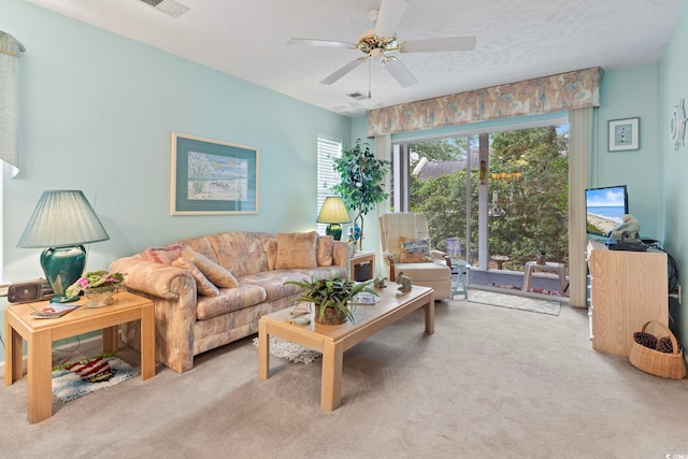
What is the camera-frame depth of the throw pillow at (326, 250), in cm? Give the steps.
Opposite edges: (326, 235), (323, 266)
Physical span across the line of sight: about 38.1 cm
Span in the image = sqrt((326 - 323)^2 + (266 - 235)^2) = 31 px
Focal length: about 340 px
Depth = focal length * physical span / span in the image = 340 * 38.1 / 31 = 417.9 cm
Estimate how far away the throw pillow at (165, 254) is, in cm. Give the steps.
Opposite edges: (144, 254), (181, 248)
Physical span across the line of sight: about 31.5 cm
Span in the image = sqrt((181 - 144)^2 + (254 - 248)^2) = 37 px
Depth = focal length * physical span / span in the image = 340 * 31.5 / 37 = 289.5 cm
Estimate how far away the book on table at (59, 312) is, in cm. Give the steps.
Opposite edges: (31, 314), (81, 305)
Physical span across the line of sight: about 31.3 cm
Span in the image = sqrt((81 - 31)^2 + (314 - 305)^2) = 51 px
Depth = focal length * physical span / span in the image = 340 * 31.3 / 51 = 208.7 cm
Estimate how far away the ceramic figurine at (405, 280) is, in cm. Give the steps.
Opposite edges: (402, 271), (402, 292)
Physical span across the line of sight: about 18.4 cm
Span in the image = 292 - 271 = 21 px
Depth = focal length * physical span / span in the image = 340 * 18.4 / 21 = 297.9 cm
